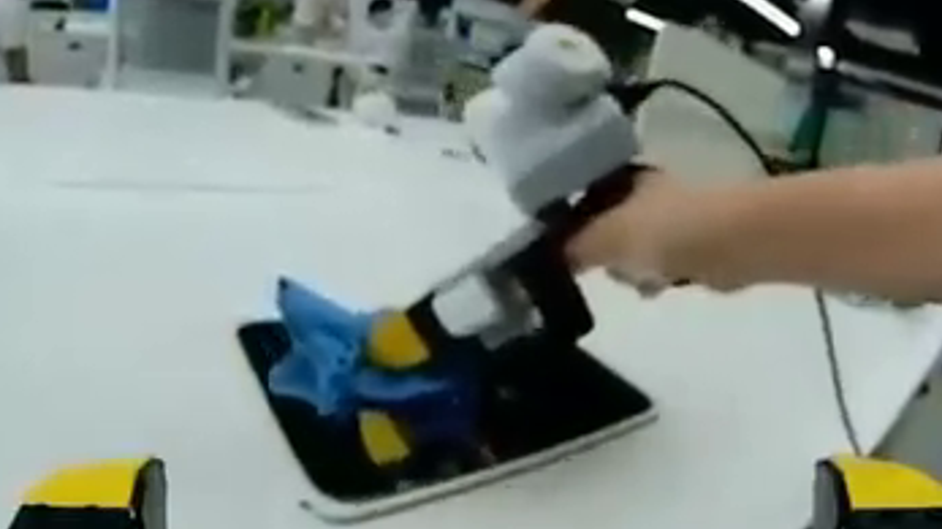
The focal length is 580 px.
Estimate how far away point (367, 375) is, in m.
0.298
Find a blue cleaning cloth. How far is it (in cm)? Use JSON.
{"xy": [324, 373], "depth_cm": 29.2}
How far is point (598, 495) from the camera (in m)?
0.267
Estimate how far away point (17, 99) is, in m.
0.760
